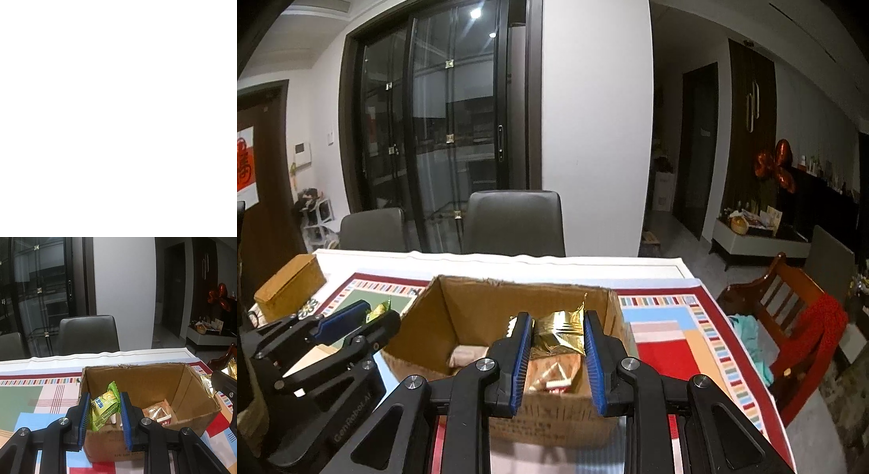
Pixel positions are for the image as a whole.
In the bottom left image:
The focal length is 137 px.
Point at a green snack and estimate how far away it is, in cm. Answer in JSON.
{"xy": [104, 407], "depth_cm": 11.1}
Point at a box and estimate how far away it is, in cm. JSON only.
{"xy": [190, 381], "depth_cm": 25.2}
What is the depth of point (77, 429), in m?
0.07
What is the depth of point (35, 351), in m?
1.56
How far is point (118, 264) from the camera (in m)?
1.00
